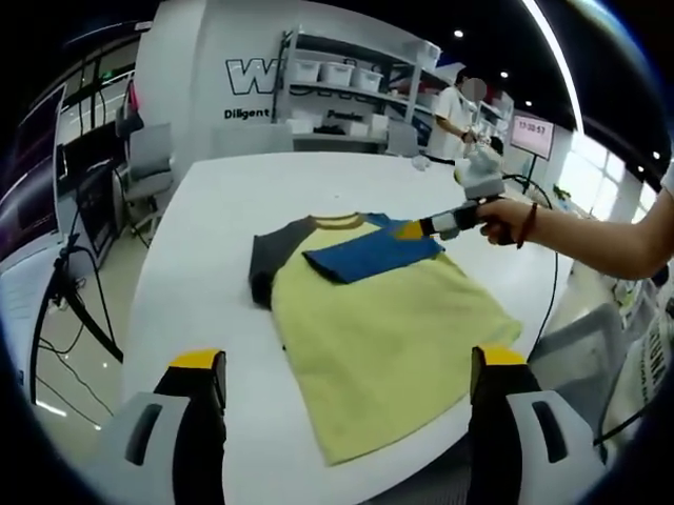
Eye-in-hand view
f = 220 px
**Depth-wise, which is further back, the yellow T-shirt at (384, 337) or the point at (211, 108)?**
point at (211, 108)

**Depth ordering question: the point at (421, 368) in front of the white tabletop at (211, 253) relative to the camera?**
yep

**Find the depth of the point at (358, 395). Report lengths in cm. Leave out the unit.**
20.5

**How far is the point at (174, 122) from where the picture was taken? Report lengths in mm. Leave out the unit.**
1508

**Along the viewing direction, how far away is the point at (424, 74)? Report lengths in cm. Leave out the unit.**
211.1

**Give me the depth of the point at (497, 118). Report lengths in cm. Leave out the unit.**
324.7

